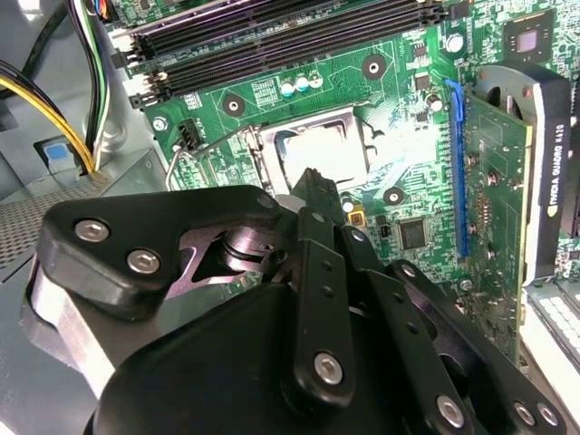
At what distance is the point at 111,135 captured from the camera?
21.5 centimetres

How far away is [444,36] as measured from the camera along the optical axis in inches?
6.71

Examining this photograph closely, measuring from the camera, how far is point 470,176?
181 mm

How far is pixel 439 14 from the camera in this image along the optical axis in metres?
0.154

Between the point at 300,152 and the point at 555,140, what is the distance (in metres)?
0.115

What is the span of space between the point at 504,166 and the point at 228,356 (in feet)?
0.431

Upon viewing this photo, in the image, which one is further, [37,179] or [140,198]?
[37,179]

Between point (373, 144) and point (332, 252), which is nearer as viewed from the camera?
point (332, 252)

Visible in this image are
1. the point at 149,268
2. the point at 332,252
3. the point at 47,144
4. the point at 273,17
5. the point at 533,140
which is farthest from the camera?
the point at 47,144

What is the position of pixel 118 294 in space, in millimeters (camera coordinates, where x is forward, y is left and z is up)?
(67, 32, -15)

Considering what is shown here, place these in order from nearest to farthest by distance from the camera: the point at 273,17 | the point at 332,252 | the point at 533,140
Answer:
the point at 332,252 < the point at 533,140 < the point at 273,17

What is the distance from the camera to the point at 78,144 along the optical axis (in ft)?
0.608

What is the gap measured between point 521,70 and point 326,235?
0.094 metres

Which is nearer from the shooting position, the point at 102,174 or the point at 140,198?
the point at 140,198

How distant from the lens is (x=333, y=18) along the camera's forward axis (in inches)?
6.59

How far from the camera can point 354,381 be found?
6.4 cm

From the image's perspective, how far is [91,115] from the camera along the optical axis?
18.8 centimetres

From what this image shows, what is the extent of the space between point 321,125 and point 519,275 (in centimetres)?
11.6

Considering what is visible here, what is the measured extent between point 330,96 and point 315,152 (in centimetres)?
3.0

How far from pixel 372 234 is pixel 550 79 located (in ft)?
0.424

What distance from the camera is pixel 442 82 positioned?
0.593 feet

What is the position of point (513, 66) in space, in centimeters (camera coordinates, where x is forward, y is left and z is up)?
(13.4, -8.4, 5.6)

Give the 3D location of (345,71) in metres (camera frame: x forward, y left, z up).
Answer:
(0.181, -0.029, 0.073)
